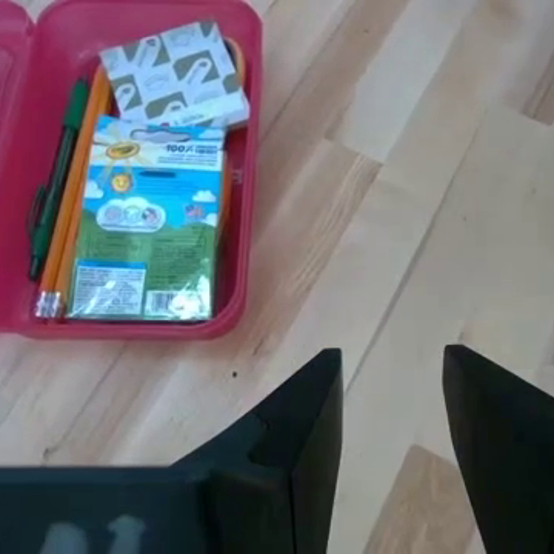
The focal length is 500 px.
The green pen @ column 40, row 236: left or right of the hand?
left
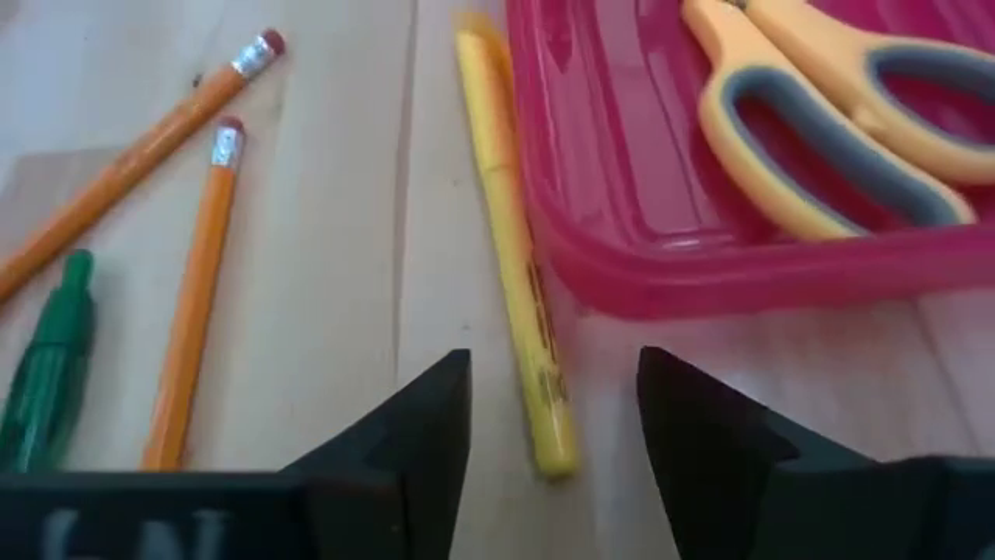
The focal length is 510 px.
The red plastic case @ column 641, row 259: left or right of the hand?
right
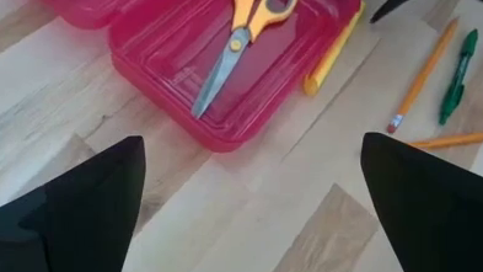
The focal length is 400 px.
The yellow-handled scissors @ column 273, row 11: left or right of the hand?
right
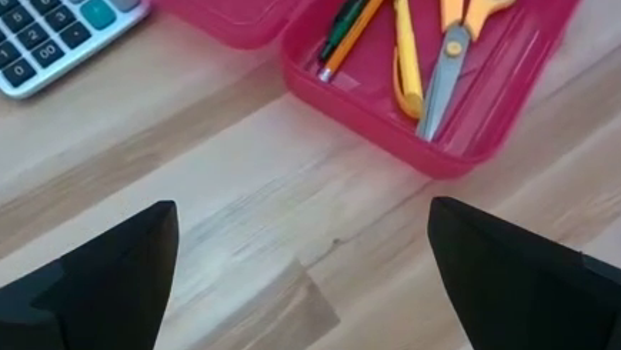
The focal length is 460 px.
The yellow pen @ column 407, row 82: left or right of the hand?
right
